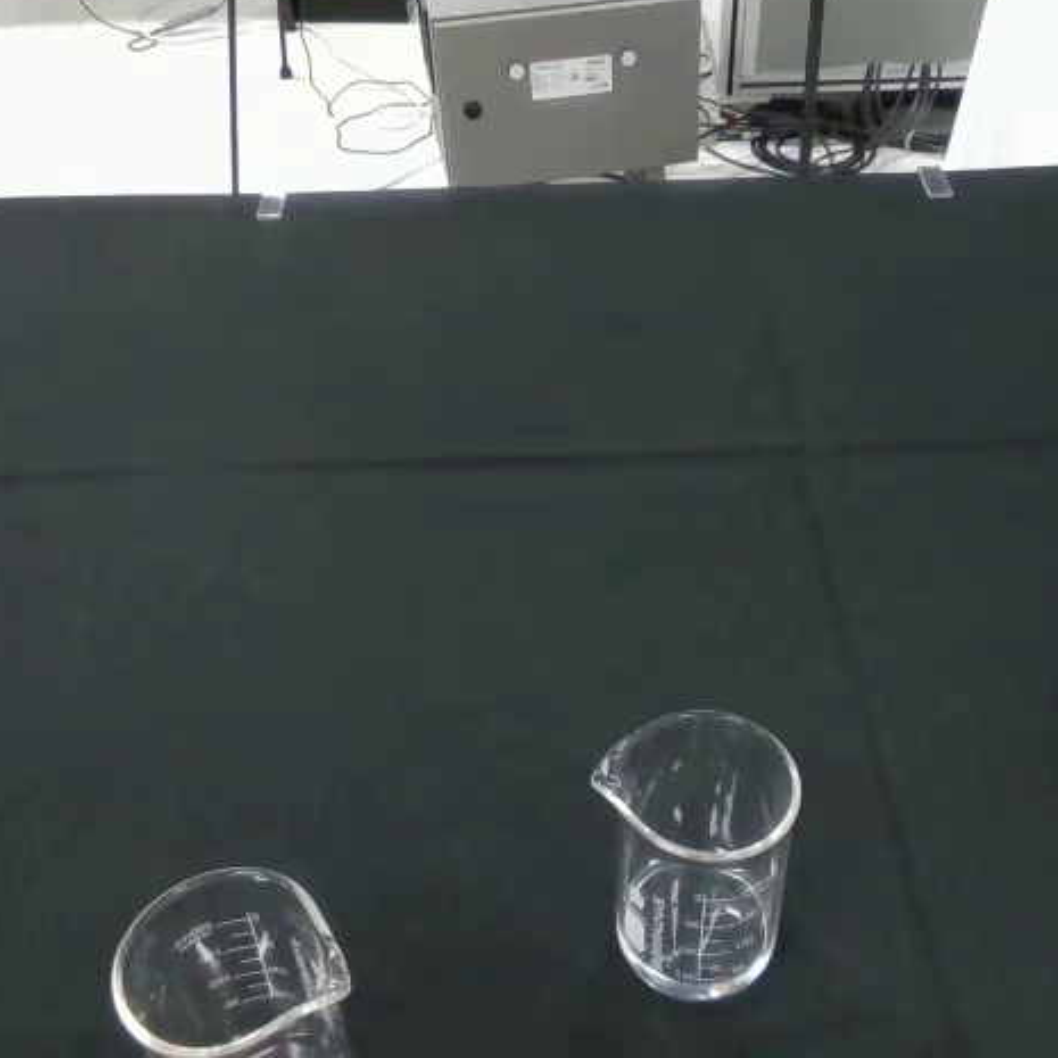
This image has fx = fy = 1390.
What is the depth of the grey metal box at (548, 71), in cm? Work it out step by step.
Physical size ≈ 39.9 cm
Endpoints: (434, 80), (697, 60)
Size in pixels = √((697 − 434)² + (80 − 60)²) = 264 px
Distance = focal length × physical size / size in pixels = 1390 × 39.9 / 264 = 210.1 cm
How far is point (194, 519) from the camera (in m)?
0.768
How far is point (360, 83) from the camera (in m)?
2.728
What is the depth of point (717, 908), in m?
0.504
